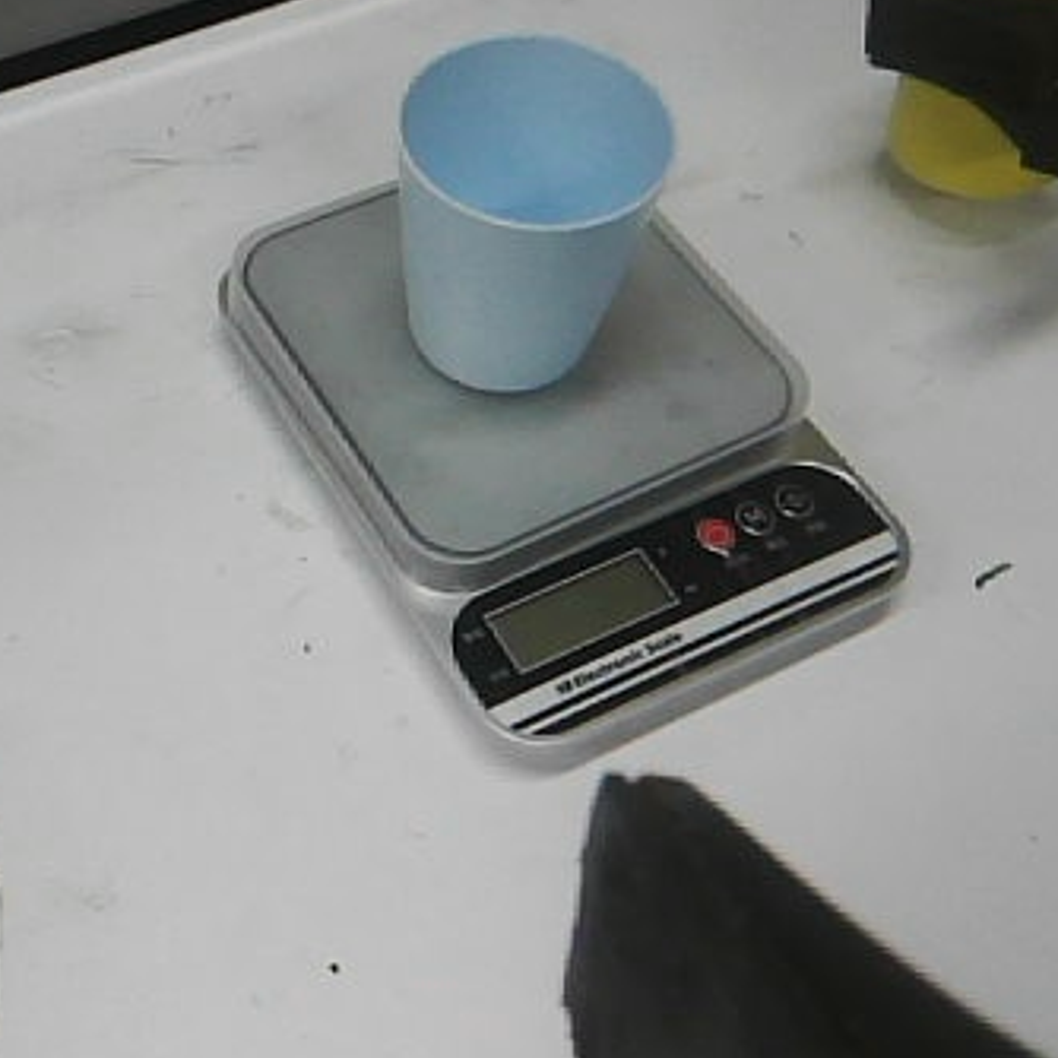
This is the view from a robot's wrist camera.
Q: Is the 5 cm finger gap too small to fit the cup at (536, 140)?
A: yes
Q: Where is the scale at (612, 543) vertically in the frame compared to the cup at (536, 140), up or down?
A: down
